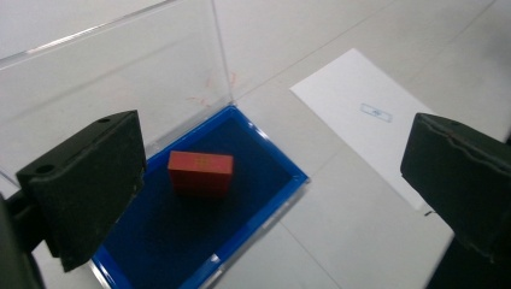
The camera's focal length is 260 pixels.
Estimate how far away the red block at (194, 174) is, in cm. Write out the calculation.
True span ≈ 3.3 cm
Opposite edges: (168, 172), (231, 177)
Apparent span = sqrt((231 - 168)^2 + (177 - 172)^2) = 63 px
Distance from the camera = focal length * true span / apparent span = 260 * 3.3 / 63 = 13.6 cm
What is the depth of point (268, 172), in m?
0.185
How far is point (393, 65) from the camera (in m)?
0.291
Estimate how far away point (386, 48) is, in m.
0.304
